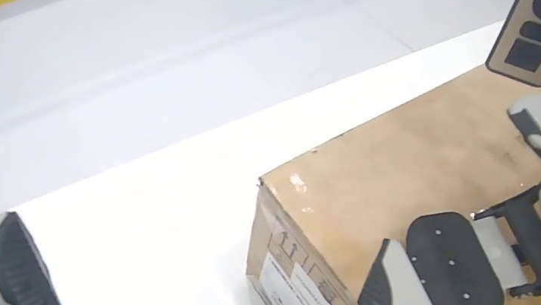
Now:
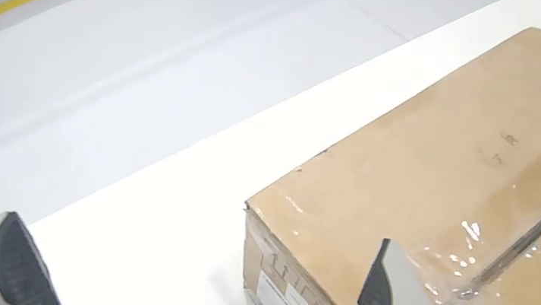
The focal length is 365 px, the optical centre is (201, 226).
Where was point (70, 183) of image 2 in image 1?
[75, 171]
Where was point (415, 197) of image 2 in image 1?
[426, 187]
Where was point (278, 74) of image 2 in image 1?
[289, 79]
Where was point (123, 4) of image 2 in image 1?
out of view
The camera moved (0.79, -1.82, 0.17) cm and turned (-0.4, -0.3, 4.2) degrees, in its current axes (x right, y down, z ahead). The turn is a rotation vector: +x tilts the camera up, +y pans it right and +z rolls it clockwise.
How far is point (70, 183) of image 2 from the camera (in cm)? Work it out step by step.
In image 1: (75, 171)
Lens distortion: small
With the camera's turn undone = (75, 171) rotated by (0.4, 0.3, -4.2) degrees = (73, 178)
Disparity in y = 178 − 183 = -5 px, too small to triangulate
Estimated depth ≈ 126.4 cm
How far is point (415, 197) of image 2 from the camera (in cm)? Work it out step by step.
In image 1: (426, 187)
Lens distortion: small
With the camera's turn undone = (426, 187) rotated by (0.4, 0.3, -4.2) degrees = (425, 168)
Disparity in y = 168 − 197 = -29 px
Pixels from centre = 168 − 226 = -58 px
Depth = (focal length × move down − pixels from centre × move ahead) ÷ disparity = (365 × (-1.82) − (-58) × 0.17) ÷ (-29) = (-664.3 − (-9.86)) ÷ (-29) = -654.44 ÷ (-29) = 22.6 cm
